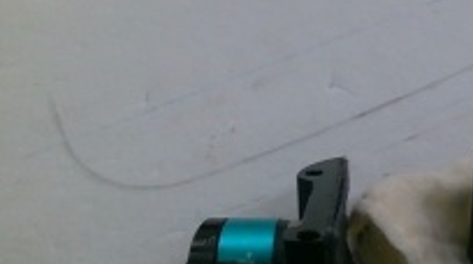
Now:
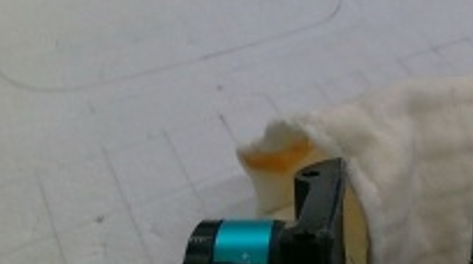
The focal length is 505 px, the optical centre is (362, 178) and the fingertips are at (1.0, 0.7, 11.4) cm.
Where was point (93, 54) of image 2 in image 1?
[199, 115]
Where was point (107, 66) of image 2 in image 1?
[220, 137]
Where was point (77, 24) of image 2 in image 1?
[173, 57]
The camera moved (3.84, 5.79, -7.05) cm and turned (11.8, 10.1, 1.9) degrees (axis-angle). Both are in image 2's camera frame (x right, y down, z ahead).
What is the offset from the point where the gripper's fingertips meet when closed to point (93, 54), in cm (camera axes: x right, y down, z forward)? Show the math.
Match in image 1: (199, 115)
Lens distortion: small
With the camera's turn undone = (199, 115) rotated by (-11.8, -10.1, -1.9) degrees = (94, 226)
Parallax in y = 226 - 54 = 172 px
Pixels from centre = 226 - 178 = 48 px
Depth = (focal length × move down - pixels from centre × move ahead) / parallax = (505 × 5.79 - 48 × (-7.05)) / 172 = (2923.95 - (-338.4)) / 172 = 3262.35 / 172 = 19.0 cm
Right of the camera = (x - centre x) × depth / focal length = (93 - 362) × 19.0 / 505 = -10.1 cm
Down from the camera = (y - centre y) × depth / focal length = (54 - 178) × 19.0 / 505 = -4.7 cm
Offset = (right, down, depth) - fingertips = (-10.1, -4.7, 19.0) - (1.0, 0.7, 11.4) = (-11.1, -5.4, 7.6) cm
Between the fingers? no
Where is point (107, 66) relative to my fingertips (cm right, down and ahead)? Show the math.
Match in image 1: (220, 137)
Lens distortion: small
With the camera's turn undone = (220, 137) rotated by (-11.8, -10.1, -1.9) degrees = (117, 249)
Parallax in y = 249 - 66 = 183 px
Pixels from centre = 249 - 178 = 71 px
Depth = (focal length × move down - pixels from centre × move ahead) / parallax = (505 × 5.79 - 71 × (-7.05)) / 183 = (2923.95 - (-500.55)) / 183 = 3424.5 / 183 = 18.7 cm
Right of the camera = (x - centre x) × depth / focal length = (107 - 362) × 18.7 / 505 = -9.4 cm
Down from the camera = (y - centre y) × depth / focal length = (66 - 178) × 18.7 / 505 = -4.1 cm
Offset = (right, down, depth) - fingertips = (-9.4, -4.1, 18.7) - (1.0, 0.7, 11.4) = (-10.4, -4.8, 7.3) cm
Between the fingers? no
